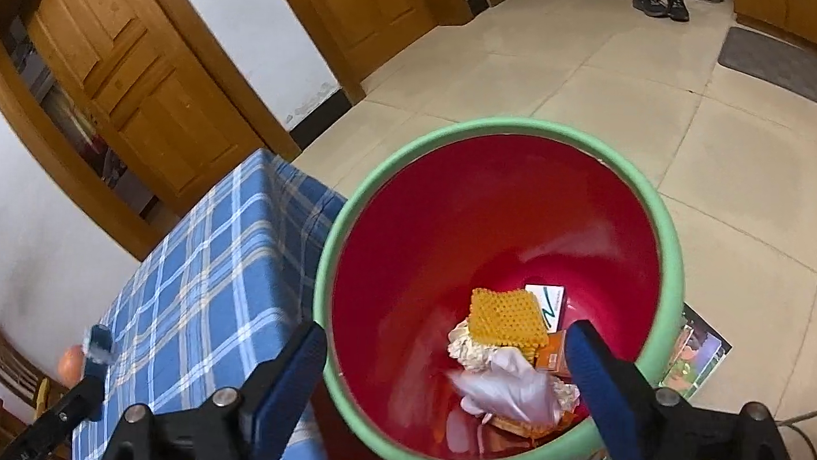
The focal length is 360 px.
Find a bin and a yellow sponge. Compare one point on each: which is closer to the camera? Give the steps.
Bin: pixel (668, 245), depth ≈ 15.0 cm
Yellow sponge: pixel (504, 315), depth ≈ 37.5 cm
Depths: 15.0 < 37.5
Closer to the camera: bin
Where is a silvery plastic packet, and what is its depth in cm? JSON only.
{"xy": [513, 390], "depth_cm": 30.3}
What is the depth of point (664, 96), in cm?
94.4
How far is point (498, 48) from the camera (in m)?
1.54
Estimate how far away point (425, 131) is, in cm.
130.3
